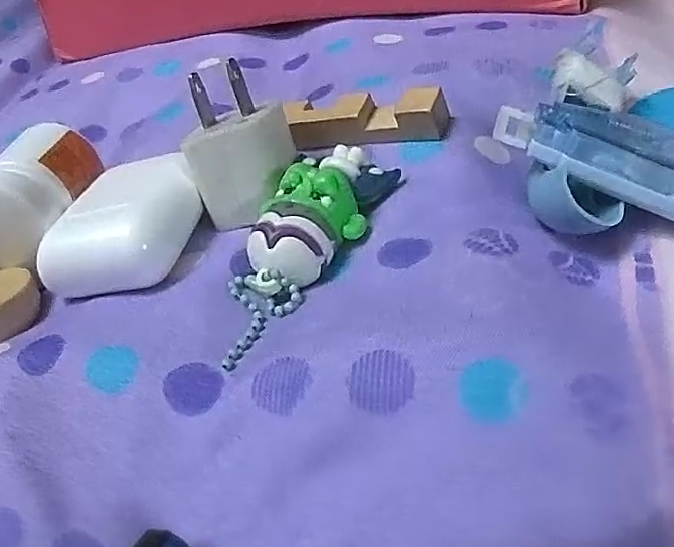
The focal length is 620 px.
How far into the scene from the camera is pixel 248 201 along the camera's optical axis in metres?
0.18

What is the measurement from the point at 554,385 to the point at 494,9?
187 mm

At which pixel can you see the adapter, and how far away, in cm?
(242, 158), 17.4 cm

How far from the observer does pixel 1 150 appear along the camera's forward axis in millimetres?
268

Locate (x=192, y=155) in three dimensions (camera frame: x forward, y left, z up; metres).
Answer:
(0.176, 0.042, 0.035)

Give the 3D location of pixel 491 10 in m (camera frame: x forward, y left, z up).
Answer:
(0.250, -0.062, 0.117)

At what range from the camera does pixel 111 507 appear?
126 mm

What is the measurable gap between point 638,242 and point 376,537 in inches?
3.87

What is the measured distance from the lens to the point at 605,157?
5.69 inches

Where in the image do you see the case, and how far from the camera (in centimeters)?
[121,238], 16.5 centimeters

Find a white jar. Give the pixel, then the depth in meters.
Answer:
(20,193), 0.177 meters

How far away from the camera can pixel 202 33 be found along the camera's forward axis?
0.29 m

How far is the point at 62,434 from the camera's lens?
0.14 m

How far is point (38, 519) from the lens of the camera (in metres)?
0.13

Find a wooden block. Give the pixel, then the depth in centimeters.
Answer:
(368, 112), 19.1 centimeters

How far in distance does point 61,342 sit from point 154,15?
196mm

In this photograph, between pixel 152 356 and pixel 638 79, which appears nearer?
pixel 152 356

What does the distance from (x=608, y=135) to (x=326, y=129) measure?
8.5 centimetres

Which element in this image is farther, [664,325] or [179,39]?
[179,39]

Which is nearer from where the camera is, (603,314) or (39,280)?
(603,314)

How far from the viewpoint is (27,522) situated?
0.13m

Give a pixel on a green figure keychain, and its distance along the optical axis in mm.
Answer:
[308, 218], 161 mm
